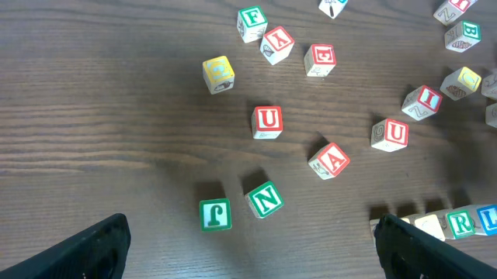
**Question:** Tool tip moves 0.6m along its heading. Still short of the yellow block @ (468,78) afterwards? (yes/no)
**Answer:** No.

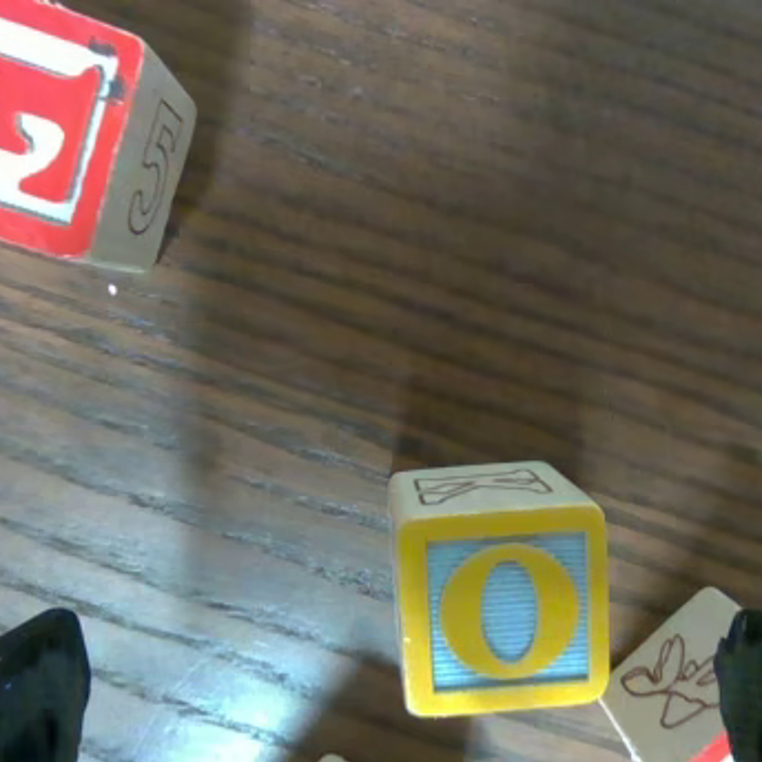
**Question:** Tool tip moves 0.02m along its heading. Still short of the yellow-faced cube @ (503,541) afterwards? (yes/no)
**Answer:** No.

